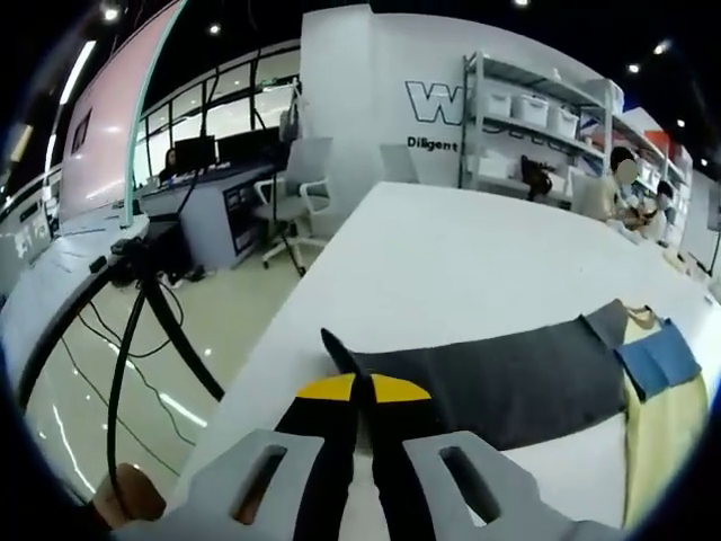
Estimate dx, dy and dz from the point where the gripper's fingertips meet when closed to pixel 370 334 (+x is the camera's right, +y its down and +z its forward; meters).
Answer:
(0.006, 0.011, 0.097)

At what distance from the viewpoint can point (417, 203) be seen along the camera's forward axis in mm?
621

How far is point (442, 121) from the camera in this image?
2024mm

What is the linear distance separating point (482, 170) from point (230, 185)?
6.546 ft

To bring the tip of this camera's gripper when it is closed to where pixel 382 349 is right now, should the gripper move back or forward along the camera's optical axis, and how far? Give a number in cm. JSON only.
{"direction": "forward", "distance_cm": 8.0}

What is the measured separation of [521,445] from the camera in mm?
109

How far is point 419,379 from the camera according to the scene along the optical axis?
172 millimetres

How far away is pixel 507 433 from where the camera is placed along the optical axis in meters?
0.121

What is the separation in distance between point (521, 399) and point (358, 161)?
239.8 cm

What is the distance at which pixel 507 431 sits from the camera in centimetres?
12.3

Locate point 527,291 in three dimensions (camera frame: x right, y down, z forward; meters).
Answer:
(0.222, 0.030, 0.274)

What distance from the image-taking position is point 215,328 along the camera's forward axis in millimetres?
1247

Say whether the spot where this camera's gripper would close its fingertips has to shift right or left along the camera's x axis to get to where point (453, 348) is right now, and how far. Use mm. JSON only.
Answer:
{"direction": "right", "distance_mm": 81}

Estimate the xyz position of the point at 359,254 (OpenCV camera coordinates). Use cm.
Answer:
(-1.0, -2.4, 36.3)

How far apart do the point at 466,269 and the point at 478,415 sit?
0.221 meters

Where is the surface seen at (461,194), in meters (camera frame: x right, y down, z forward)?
(0.335, -0.265, 0.768)

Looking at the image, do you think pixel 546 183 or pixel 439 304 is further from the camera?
pixel 546 183

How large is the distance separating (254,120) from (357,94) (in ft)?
5.708

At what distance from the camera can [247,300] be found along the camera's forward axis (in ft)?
4.871

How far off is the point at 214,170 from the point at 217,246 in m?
0.913

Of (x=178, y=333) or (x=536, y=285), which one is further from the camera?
(x=178, y=333)

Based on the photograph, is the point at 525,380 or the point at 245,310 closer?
the point at 525,380

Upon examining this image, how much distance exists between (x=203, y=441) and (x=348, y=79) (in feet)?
8.481

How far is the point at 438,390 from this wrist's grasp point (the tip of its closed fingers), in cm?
8.2

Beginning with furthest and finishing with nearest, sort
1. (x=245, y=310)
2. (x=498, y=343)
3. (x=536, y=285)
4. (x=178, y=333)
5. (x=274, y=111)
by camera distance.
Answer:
(x=274, y=111), (x=245, y=310), (x=178, y=333), (x=536, y=285), (x=498, y=343)

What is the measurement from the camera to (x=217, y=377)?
960mm

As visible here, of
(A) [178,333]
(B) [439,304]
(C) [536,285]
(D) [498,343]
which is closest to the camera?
(D) [498,343]
